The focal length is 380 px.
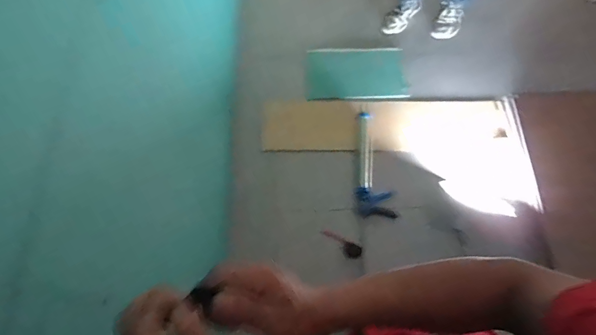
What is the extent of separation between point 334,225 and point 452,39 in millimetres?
1249

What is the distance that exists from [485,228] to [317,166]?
69.2 centimetres

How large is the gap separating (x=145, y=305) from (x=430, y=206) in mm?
1398

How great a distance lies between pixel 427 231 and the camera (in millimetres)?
1547

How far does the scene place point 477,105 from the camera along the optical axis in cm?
171.9

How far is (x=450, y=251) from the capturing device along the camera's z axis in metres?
1.51

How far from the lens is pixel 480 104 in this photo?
1720 mm

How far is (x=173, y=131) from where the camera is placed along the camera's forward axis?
4.401 feet

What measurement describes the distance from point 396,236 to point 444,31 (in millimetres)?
1092

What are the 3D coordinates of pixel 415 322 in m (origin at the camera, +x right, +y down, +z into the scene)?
(0.121, 0.161, 0.399)

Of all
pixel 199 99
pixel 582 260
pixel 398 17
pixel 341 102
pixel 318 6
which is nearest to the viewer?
pixel 582 260

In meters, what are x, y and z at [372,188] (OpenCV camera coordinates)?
(0.315, 0.087, 1.614)

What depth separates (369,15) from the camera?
6.995 ft

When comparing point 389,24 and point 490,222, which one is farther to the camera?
point 389,24

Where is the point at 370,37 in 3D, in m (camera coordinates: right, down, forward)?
(0.417, -0.745, 2.206)

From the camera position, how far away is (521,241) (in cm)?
136.3

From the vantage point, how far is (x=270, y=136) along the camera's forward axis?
169.6 cm

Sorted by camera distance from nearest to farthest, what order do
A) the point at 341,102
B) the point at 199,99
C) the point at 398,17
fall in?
the point at 199,99
the point at 341,102
the point at 398,17

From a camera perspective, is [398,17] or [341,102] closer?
[341,102]

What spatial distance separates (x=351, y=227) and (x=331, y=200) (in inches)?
5.66

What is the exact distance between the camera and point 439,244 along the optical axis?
1532mm

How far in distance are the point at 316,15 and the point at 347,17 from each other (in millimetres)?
184
